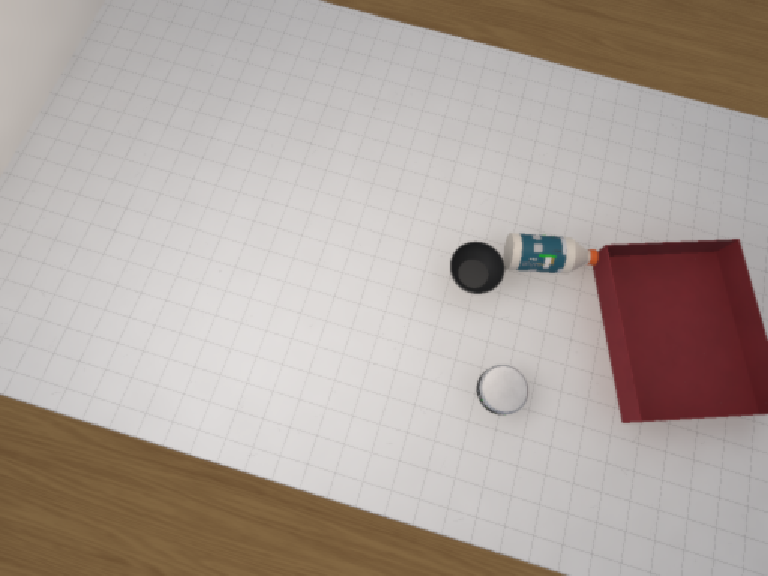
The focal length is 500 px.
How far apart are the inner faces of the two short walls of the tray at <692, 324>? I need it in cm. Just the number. 31
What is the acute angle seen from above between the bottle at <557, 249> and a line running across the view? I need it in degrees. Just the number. 4
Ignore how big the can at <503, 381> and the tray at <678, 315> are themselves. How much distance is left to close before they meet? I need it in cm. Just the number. 17
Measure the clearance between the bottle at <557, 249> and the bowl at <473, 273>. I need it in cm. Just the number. 1
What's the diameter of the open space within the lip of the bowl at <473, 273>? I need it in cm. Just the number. 10
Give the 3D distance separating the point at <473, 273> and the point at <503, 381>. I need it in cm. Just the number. 21
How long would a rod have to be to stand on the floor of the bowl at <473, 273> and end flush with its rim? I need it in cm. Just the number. 4
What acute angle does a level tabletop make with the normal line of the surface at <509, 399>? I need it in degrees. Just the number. 90
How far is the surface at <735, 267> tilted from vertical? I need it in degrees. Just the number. 0
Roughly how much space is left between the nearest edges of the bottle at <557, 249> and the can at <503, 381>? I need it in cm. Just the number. 18
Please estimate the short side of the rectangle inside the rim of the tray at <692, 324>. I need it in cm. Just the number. 25
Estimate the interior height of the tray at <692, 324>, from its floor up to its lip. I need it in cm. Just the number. 6
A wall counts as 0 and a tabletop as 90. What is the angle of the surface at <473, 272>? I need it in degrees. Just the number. 90
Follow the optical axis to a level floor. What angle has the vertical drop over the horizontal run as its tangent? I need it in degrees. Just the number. 73
